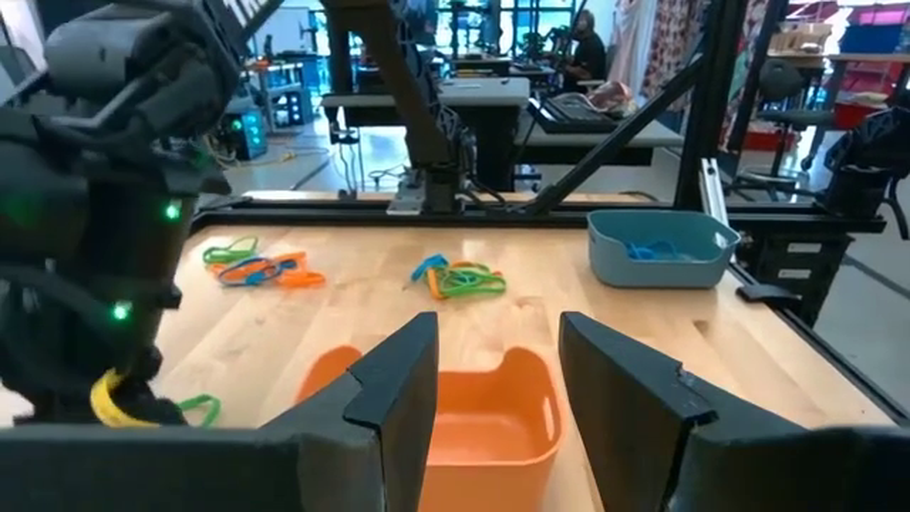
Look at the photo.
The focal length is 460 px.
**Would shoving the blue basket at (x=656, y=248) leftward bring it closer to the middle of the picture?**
yes

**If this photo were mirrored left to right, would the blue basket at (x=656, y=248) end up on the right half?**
no

